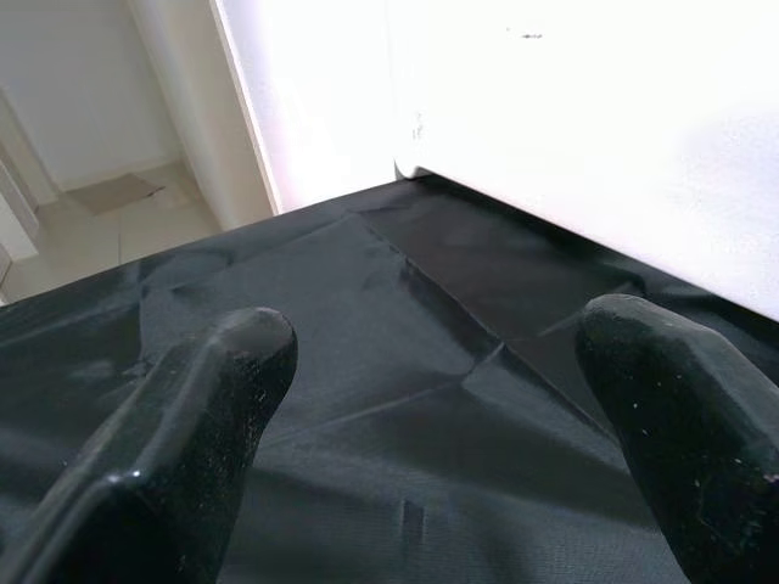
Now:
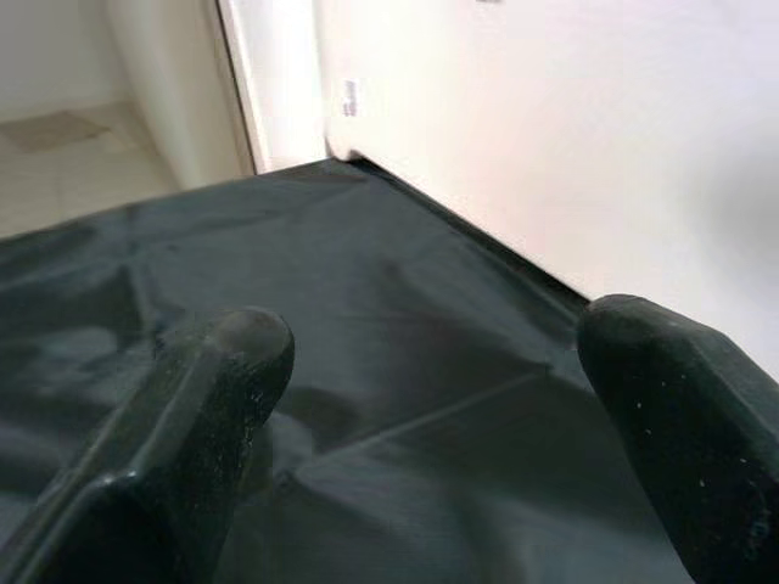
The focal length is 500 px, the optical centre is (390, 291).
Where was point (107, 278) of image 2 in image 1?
[124, 316]
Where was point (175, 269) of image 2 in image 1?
[179, 306]
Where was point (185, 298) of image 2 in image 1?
[185, 327]
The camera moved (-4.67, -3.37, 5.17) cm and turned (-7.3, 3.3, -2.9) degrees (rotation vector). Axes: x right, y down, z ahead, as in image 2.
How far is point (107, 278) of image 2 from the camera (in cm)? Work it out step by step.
In image 1: (124, 316)
Lens distortion: small
With the camera's turn undone = (124, 316) rotated by (7.3, -3.3, 2.9) degrees = (85, 237)
Shift in y = 237 - 278 = -41 px
Pixels from centre = 237 - 291 = -54 px
Depth = (focal length × move down - pixels from centre × move ahead) / shift = (500 × (-3.37) - (-54) × 5.17) / (-41) = (-1685 - (-279.18)) / (-41) = -1405.82 / (-41) = 34.3 cm
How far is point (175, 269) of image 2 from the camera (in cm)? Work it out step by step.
In image 1: (179, 306)
Lens distortion: small
With the camera's turn undone = (179, 306) rotated by (7.3, -3.3, 2.9) degrees = (144, 230)
Shift in y = 230 - 269 = -39 px
Pixels from centre = 230 - 291 = -61 px
Depth = (focal length × move down - pixels from centre × move ahead) / shift = (500 × (-3.37) - (-61) × 5.17) / (-39) = (-1685 - (-315.37)) / (-39) = -1369.63 / (-39) = 35.1 cm
